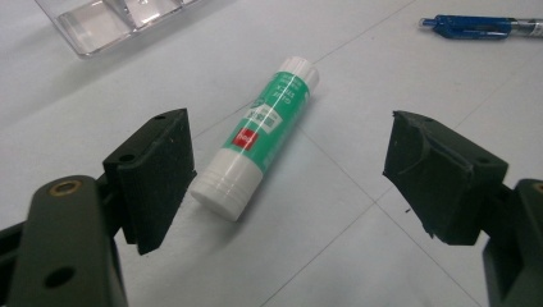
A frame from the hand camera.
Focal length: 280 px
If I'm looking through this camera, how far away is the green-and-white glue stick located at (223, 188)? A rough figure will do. Approximately 12 centimetres
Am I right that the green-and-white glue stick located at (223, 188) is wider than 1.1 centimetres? Yes
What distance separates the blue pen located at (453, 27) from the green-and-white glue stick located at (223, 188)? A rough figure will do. Approximately 20 centimetres
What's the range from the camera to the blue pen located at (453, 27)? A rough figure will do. Approximately 20 centimetres
